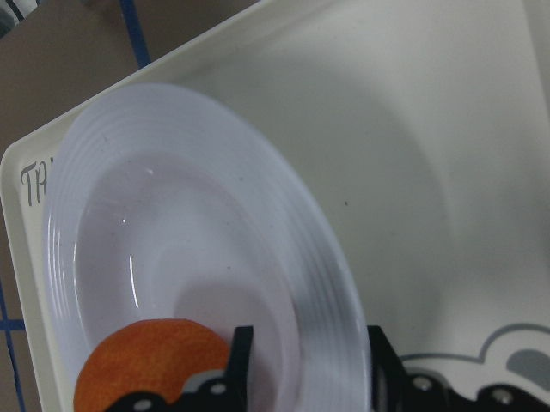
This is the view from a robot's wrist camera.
Input: Along the gripper's pointing direction, how far is the fingertip plane from the white plate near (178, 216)? (Unit: m) A rough figure will do.
Output: About 0.07 m
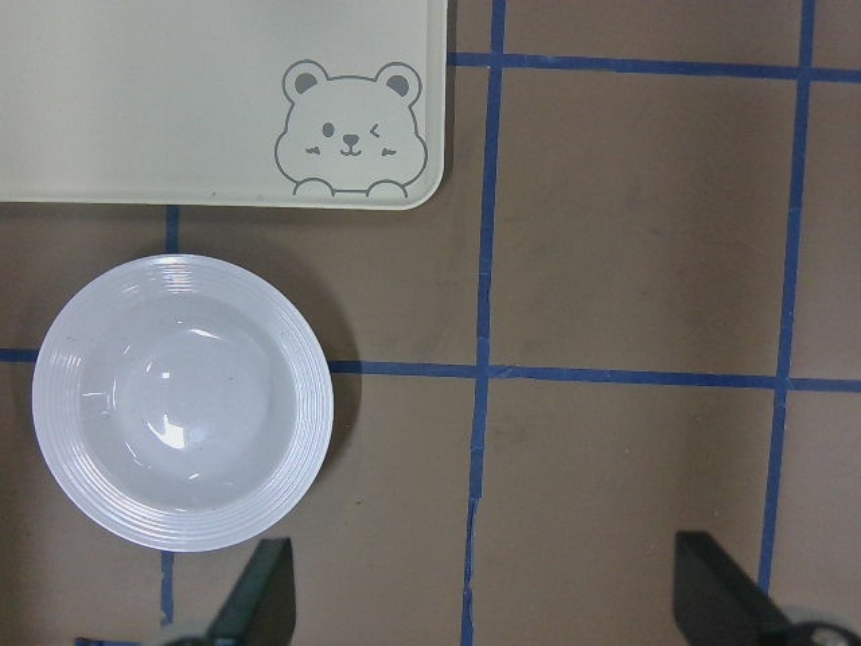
Input: Along the gripper's pointing direction, how far is the fingertip plane from the white plate near (183, 384)? (Unit: m) A rough figure will do.
Output: About 0.33 m
